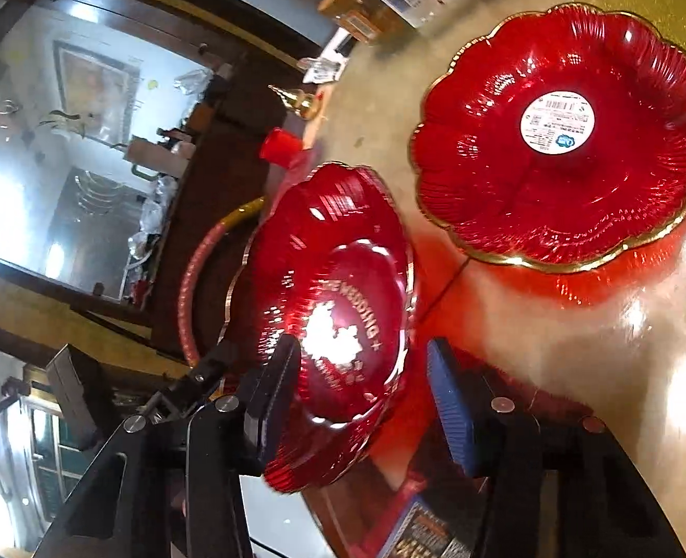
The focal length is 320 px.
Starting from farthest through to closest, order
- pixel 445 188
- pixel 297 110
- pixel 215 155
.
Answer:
1. pixel 215 155
2. pixel 297 110
3. pixel 445 188

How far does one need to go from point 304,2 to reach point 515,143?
70.49 inches

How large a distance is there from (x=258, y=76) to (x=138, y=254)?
906mm

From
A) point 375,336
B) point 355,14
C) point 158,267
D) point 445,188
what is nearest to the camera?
point 445,188

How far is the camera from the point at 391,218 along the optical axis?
0.14 meters

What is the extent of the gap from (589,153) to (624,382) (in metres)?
0.11

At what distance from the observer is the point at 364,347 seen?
19.0 cm

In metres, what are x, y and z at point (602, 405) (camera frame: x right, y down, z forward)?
(0.119, 0.061, 0.105)

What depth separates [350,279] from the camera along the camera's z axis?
216mm

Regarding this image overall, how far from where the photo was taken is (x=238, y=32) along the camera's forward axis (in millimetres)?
1169

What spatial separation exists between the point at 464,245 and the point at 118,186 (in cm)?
128.8

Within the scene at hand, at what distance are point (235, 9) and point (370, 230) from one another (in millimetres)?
1650

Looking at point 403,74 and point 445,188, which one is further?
point 403,74

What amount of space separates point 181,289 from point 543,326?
1039mm

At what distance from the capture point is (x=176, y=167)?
1028 millimetres

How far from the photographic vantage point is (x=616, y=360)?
0.10 m

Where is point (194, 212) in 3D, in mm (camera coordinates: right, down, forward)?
(-521, -228, 1028)

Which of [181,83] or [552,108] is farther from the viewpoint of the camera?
[181,83]

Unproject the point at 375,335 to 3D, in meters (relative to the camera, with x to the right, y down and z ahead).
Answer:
(0.019, 0.033, 0.186)

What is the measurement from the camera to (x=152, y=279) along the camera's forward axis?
3.095ft

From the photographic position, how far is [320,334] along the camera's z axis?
22.6 centimetres

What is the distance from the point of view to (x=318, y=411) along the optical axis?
0.668ft

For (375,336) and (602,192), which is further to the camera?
(375,336)
